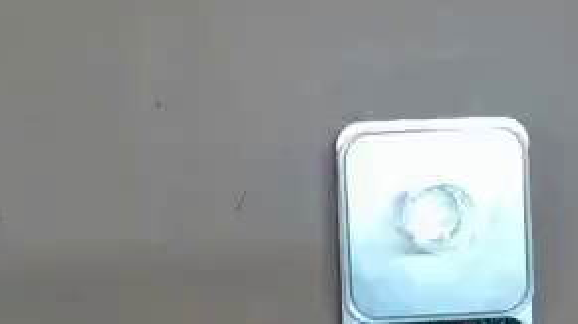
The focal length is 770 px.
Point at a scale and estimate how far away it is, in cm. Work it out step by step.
Position in the image: (432, 191)
Endpoints: (341, 254), (532, 248)
Span in pixels = √((532 − 341)² + (254 − 248)²) = 191 px
Physical span ≈ 14.2 cm
Depth = focal length × physical span ÷ span in pixels = 770 × 14.2 ÷ 191 = 57.2 cm
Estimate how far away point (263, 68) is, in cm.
60.2
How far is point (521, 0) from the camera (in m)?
0.597
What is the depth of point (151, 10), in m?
0.599
